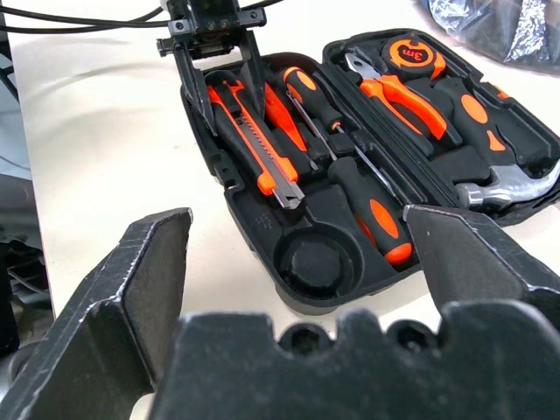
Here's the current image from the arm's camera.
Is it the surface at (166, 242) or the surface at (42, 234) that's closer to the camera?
The surface at (166, 242)
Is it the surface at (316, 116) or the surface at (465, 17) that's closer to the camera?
The surface at (316, 116)
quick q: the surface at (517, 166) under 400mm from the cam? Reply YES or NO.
YES
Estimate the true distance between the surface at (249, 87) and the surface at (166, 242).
Approx. 234mm
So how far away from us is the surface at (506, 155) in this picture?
Approx. 281mm
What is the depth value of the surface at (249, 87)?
Approx. 286mm
